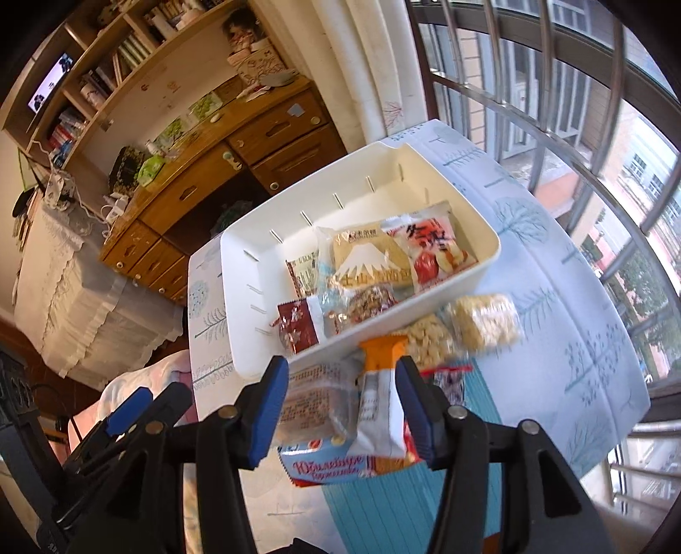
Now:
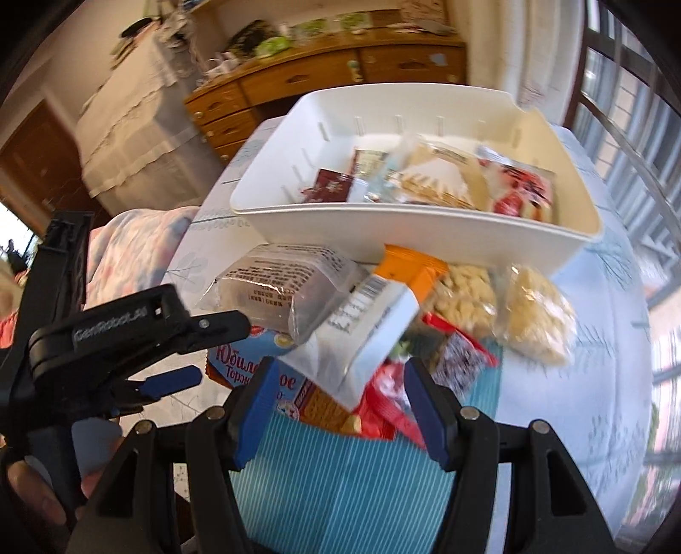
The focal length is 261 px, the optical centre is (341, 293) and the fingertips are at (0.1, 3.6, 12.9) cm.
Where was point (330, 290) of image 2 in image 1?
[345, 393]
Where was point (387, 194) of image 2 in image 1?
[336, 299]
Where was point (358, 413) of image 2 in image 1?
[408, 452]
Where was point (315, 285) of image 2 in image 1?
[335, 398]
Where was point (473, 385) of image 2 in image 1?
[465, 389]
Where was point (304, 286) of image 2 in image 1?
[330, 404]
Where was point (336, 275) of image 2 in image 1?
[341, 381]
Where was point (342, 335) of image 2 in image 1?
[374, 422]
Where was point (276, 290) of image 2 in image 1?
[316, 417]
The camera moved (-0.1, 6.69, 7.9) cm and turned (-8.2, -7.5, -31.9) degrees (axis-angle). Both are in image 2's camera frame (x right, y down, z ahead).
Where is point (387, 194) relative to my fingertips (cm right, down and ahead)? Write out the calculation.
Match in image 1: (336, 299)
Lens distortion: too large to triangulate
Estimated depth ≈ 24.6 cm
Right of the camera ≈ 4.6 cm
Down from the camera ≈ -9.9 cm
Offset = (right, down, depth) − fingertips = (4.6, -9.9, 24.6) − (0.1, 3.6, 12.9) = (4.5, -13.5, 11.7) cm
Between the fingers? no
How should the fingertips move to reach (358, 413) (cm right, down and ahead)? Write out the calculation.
Match in image 1: (408, 452)
Lens distortion: too large to triangulate
Estimated depth ≈ 15.4 cm
Right of the camera ≈ 1.0 cm
Down from the camera ≈ 7.6 cm
Offset = (right, down, depth) − fingertips = (1.0, 7.6, 15.4) − (0.1, 3.6, 12.9) = (0.9, 4.0, 2.5) cm
Between the fingers? no
